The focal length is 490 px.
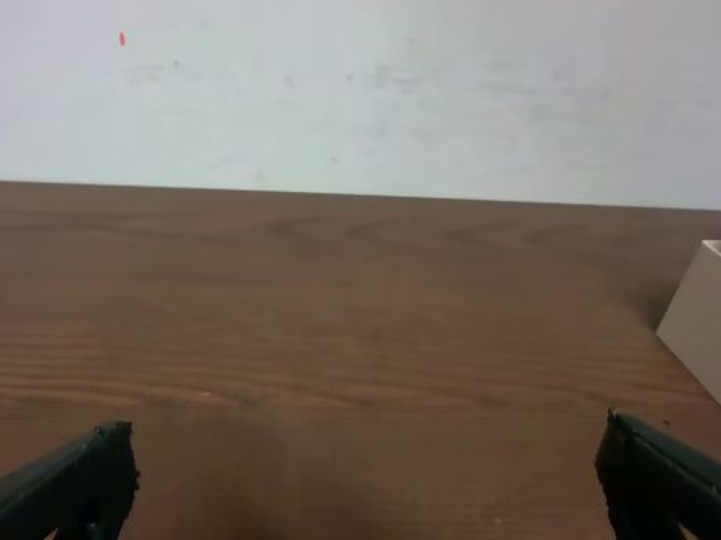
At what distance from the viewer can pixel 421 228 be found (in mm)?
556

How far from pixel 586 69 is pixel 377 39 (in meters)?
0.243

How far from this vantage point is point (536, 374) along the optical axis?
1.195 ft

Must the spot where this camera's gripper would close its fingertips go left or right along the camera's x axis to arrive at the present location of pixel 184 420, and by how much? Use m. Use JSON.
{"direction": "left", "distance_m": 0.109}

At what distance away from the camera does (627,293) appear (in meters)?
0.471

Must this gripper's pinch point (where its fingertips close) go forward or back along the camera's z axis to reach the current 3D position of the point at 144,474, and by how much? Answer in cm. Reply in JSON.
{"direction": "forward", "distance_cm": 17.6}

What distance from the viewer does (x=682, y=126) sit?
60.4 cm

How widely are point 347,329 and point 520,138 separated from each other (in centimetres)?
35.7

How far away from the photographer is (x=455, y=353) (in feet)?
1.240

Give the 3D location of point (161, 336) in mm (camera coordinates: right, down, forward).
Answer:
(-152, 51, 371)

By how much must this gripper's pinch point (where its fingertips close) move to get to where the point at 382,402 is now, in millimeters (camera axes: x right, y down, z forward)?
(16, 56, 235)

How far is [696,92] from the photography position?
581 millimetres

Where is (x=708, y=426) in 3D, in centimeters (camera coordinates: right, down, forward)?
(23.8, 10.7, 33.2)

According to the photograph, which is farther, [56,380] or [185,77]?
[185,77]

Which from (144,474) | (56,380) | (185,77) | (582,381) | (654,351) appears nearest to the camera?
(144,474)

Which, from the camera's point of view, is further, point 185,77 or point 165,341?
point 185,77

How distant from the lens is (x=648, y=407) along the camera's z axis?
34.4 cm

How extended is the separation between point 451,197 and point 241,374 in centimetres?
39.3

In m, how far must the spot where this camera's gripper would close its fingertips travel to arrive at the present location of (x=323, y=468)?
0.206

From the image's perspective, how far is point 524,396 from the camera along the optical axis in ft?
1.128

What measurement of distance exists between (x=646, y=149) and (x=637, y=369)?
365mm

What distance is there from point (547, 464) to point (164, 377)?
0.841 feet

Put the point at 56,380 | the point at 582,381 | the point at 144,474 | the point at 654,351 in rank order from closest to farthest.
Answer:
the point at 144,474 < the point at 56,380 < the point at 582,381 < the point at 654,351

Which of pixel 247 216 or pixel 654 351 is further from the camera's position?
pixel 247 216

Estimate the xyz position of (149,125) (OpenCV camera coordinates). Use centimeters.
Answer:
(-24.3, -16.7, 55.9)

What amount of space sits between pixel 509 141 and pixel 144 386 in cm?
48.7

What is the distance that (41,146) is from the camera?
0.564 meters
